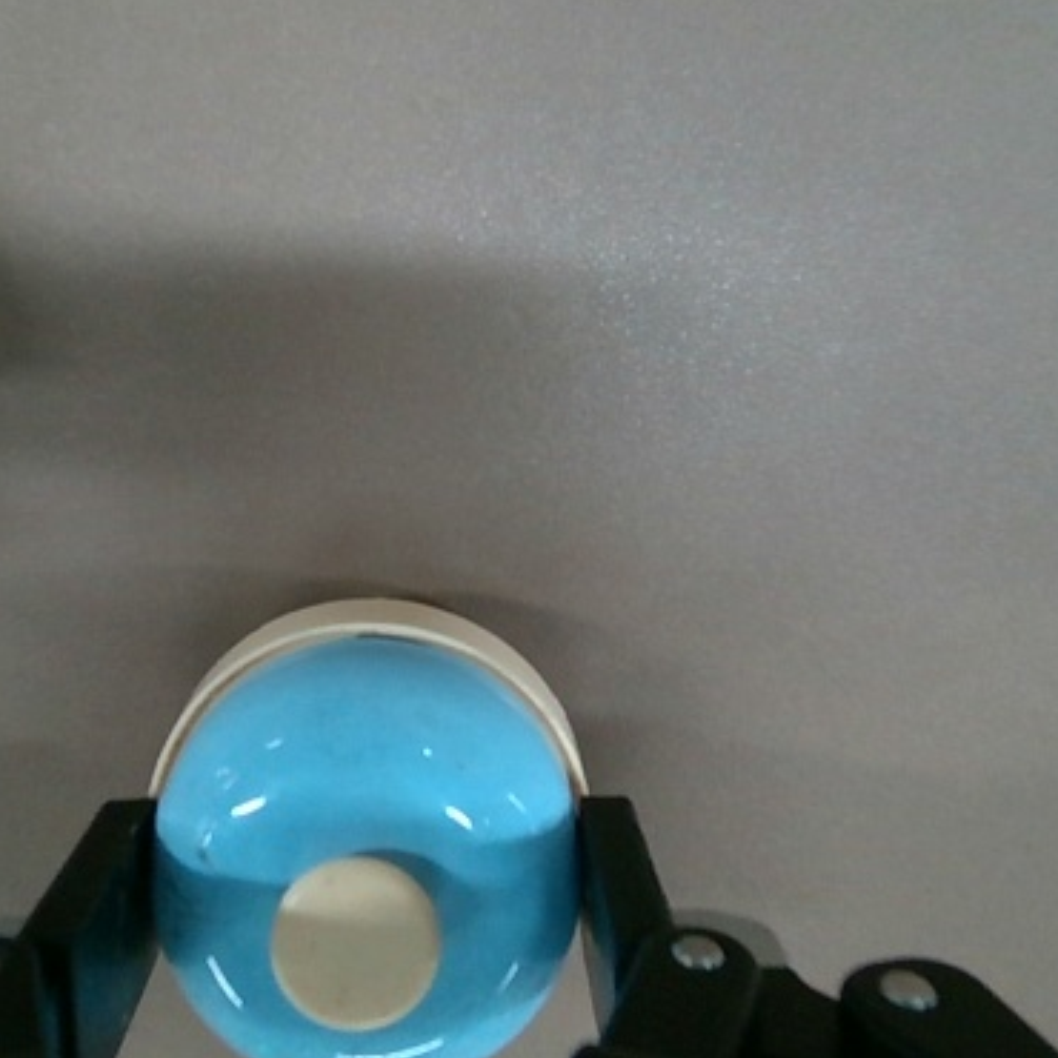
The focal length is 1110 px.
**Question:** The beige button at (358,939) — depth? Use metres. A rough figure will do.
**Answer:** 0.13 metres

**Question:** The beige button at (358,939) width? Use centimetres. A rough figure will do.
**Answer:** 2 centimetres

